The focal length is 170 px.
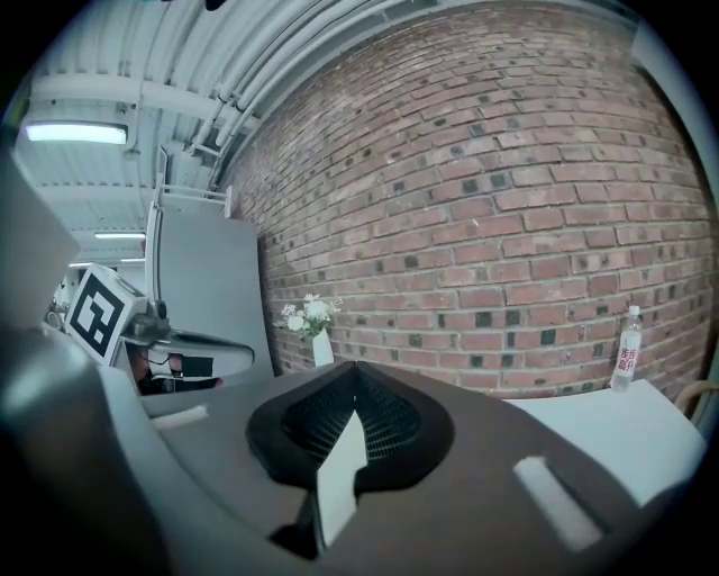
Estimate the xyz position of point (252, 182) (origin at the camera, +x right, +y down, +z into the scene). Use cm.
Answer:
(-80.3, -75.3, 105.6)

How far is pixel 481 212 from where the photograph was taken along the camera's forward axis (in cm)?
36.2

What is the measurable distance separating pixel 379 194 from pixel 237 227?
2.482 feet

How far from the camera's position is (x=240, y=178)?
47.73 inches

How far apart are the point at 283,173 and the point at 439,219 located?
0.867 m

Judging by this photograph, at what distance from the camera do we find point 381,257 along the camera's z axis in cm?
53.1

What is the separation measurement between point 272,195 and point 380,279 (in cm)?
84.1

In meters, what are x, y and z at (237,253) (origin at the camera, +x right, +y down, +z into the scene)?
(-0.631, -0.150, 0.775)

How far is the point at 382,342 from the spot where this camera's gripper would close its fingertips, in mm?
471

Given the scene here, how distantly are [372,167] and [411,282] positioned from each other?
0.415m

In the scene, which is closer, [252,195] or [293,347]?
[293,347]

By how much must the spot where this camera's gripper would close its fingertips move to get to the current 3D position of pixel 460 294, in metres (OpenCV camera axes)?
(0.276, -0.022, 0.303)

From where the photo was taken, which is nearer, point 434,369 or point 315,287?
point 434,369

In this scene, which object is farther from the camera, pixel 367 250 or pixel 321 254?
pixel 321 254

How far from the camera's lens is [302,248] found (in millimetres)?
736

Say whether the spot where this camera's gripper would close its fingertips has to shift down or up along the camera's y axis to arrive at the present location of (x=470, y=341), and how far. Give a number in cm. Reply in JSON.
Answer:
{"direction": "down", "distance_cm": 10.7}

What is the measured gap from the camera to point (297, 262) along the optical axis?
2.507 ft

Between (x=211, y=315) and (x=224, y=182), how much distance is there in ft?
6.216

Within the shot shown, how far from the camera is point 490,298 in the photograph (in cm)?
36.7

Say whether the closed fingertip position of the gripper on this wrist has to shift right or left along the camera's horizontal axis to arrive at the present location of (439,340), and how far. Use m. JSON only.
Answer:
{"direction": "right", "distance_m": 0.239}

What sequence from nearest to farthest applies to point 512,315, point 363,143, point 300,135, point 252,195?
point 512,315, point 363,143, point 300,135, point 252,195

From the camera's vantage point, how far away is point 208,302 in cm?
64.4

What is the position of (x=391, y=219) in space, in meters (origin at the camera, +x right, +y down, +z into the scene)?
(0.102, -0.192, 0.500)

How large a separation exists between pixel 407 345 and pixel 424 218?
38.2cm

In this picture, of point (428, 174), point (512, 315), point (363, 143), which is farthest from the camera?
point (363, 143)

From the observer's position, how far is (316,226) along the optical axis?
0.682 m

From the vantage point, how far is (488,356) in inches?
14.54
